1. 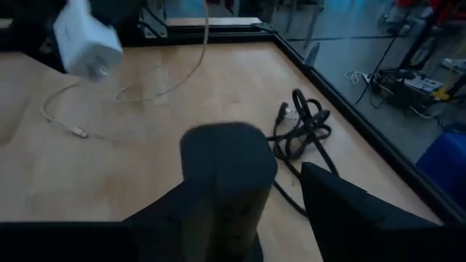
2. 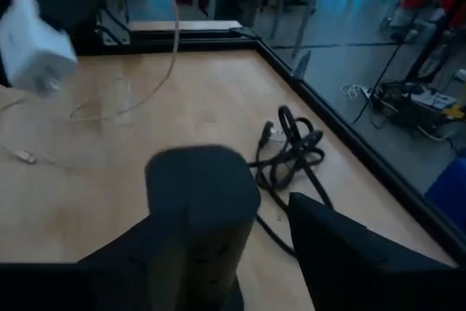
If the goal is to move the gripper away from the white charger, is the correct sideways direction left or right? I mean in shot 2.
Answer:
right
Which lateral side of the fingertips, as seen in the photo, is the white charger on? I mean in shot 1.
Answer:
left
